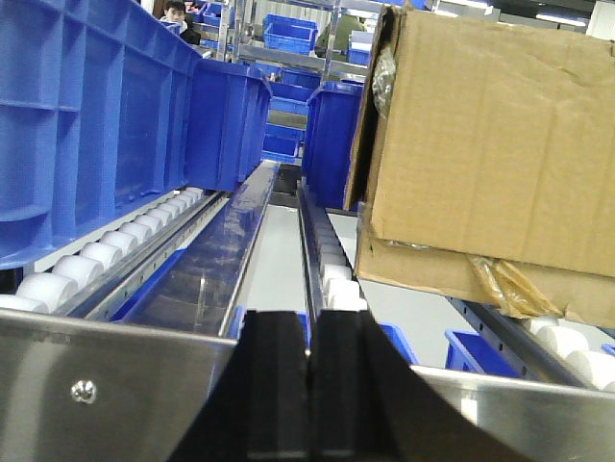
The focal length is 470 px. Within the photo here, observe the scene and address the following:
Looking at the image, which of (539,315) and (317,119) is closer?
(539,315)

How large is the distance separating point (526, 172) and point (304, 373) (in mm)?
292

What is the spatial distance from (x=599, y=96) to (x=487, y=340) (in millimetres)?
192

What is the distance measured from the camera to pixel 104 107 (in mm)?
334

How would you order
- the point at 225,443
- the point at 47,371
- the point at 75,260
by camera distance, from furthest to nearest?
the point at 75,260
the point at 47,371
the point at 225,443

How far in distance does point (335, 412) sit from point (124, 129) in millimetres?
361

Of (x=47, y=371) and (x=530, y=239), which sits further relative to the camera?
(x=530, y=239)

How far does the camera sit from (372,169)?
0.353m

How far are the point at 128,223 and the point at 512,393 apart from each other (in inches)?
12.61

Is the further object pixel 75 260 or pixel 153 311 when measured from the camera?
pixel 75 260

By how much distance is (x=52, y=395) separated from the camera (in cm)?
17.4

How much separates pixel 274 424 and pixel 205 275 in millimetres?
228

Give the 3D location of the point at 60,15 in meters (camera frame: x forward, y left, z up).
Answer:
(0.253, 0.130, 0.106)

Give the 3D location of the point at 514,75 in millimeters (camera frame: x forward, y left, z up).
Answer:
(319, -140, 94)

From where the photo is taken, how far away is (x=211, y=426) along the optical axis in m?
0.073

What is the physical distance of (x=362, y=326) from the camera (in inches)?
3.98

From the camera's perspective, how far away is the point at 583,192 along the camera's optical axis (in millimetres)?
330

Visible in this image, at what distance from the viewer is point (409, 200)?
0.332m

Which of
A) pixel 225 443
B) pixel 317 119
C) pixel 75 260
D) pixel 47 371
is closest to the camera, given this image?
pixel 225 443

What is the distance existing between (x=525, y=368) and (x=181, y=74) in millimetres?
451

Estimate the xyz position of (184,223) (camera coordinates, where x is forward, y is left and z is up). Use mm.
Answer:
(503, 129, -8)

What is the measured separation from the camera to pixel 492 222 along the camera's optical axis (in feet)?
1.096

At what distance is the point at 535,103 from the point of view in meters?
0.321
